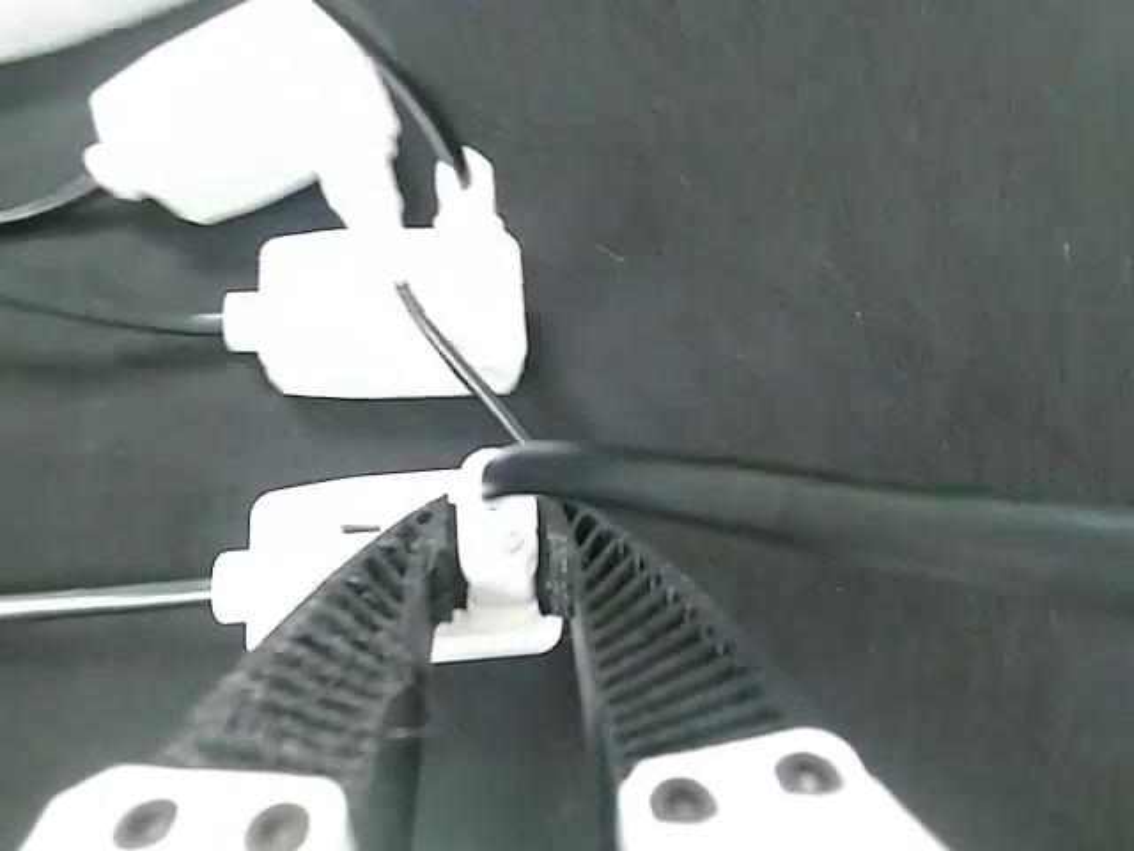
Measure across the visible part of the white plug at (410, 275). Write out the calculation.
Actual size: about 5.0 cm
Opposite edges: (260, 285), (521, 269)
Size in pixels = sqrt((521 - 260)^2 + (285 - 269)^2) = 261 px
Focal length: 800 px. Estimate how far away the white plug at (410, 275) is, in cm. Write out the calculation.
Distance = focal length * actual size / size in pixels = 800 * 5.0 / 261 = 15.3 cm
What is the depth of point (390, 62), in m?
0.183
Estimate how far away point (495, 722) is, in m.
0.154
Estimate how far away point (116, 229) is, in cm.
16.7
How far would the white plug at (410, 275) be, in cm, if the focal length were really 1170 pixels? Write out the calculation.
Distance = focal length * actual size / size in pixels = 1170 * 5.0 / 261 = 22.4 cm
